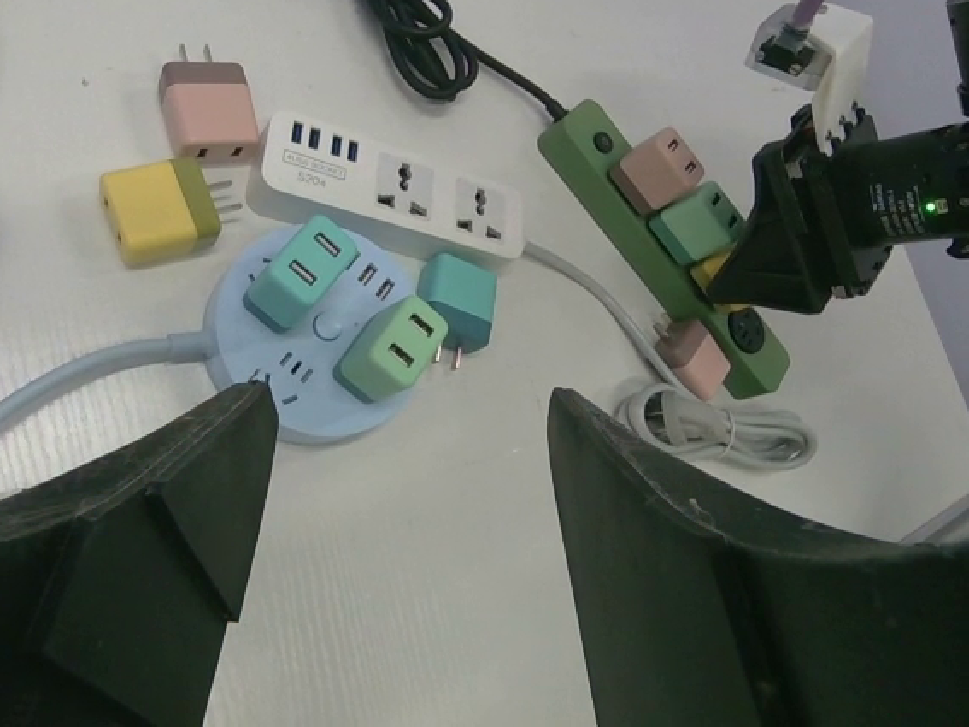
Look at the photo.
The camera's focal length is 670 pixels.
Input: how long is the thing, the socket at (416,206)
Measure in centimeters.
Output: approx. 15.5 centimeters
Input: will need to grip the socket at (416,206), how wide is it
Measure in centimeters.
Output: approx. 5.3 centimeters
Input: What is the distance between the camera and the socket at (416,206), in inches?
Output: approx. 14.5 inches
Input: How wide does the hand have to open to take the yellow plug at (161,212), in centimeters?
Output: approx. 4.6 centimeters
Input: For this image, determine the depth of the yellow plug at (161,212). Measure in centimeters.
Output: approx. 30.5 centimeters
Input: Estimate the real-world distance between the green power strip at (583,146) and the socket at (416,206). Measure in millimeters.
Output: approx. 146 millimeters
